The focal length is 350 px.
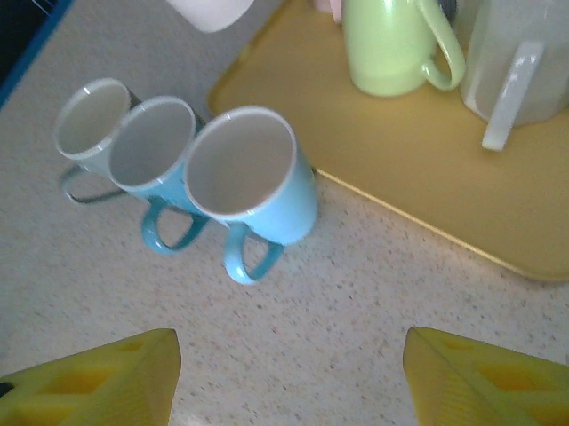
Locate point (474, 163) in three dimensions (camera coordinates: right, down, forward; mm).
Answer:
(153, -43, 280)

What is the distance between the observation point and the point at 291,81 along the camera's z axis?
374 millimetres

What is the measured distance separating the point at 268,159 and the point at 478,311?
0.192m

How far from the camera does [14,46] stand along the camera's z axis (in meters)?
0.606

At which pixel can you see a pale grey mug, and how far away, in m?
(89, 120), 0.335 m

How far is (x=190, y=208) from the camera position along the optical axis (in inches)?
11.40

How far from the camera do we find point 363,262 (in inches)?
11.18

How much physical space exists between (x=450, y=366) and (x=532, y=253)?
0.225 metres

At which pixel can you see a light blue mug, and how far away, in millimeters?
[253,173], 292 millimeters

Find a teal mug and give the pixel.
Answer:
[153, 142]

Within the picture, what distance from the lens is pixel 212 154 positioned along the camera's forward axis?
0.851ft

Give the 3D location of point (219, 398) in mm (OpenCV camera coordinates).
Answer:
(-54, 148, 282)

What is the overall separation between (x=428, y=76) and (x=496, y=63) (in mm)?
66

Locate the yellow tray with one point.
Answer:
(418,177)

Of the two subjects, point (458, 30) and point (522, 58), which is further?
point (458, 30)

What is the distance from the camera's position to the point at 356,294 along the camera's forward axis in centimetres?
27.6

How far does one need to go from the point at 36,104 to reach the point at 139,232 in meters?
0.339

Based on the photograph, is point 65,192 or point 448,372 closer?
point 448,372

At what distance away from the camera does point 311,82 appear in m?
0.365

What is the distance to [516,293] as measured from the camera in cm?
24.1

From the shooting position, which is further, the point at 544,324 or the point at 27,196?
the point at 27,196
